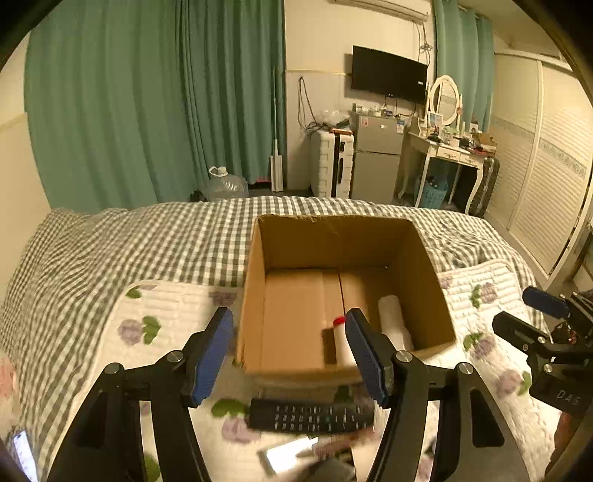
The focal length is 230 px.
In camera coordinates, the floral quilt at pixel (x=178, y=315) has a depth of 30.2 cm.
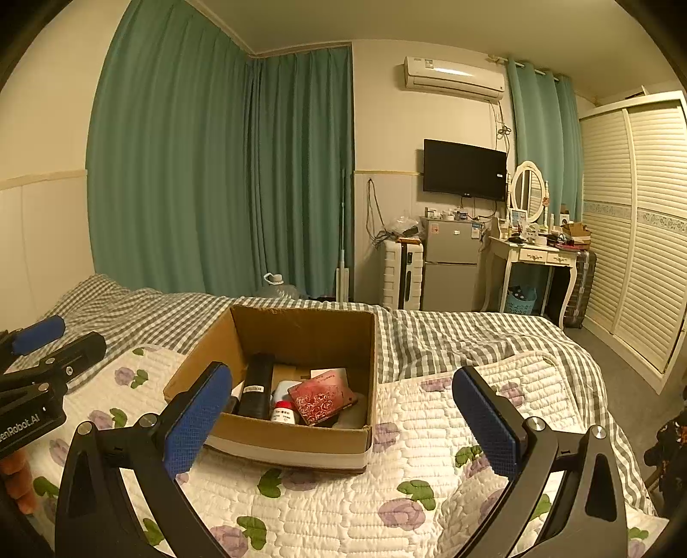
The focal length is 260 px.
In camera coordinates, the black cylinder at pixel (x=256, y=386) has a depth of 32.0 cm.
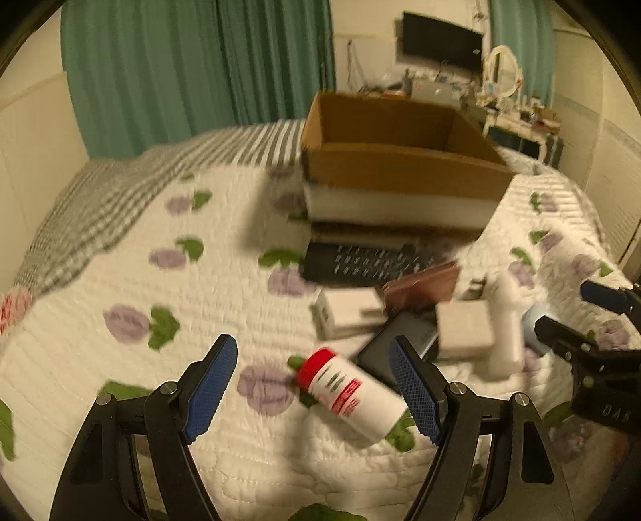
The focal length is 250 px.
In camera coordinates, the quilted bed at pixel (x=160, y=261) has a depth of 23.6 cm.
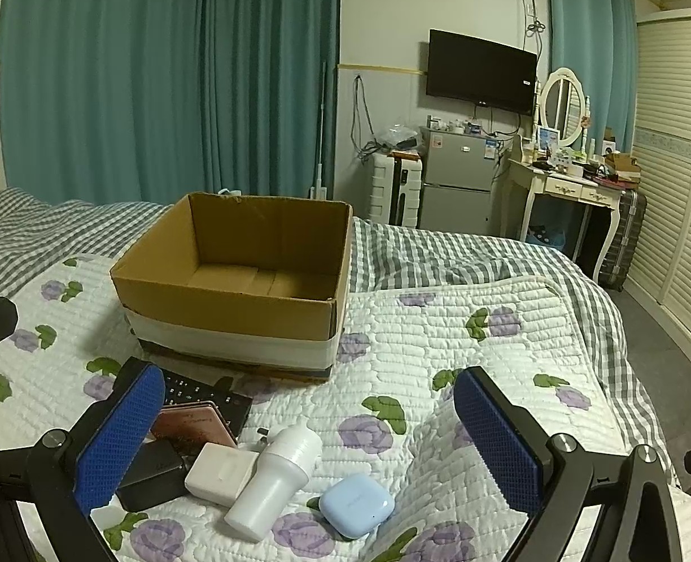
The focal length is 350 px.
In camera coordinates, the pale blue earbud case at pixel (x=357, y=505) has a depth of 22.1 cm.
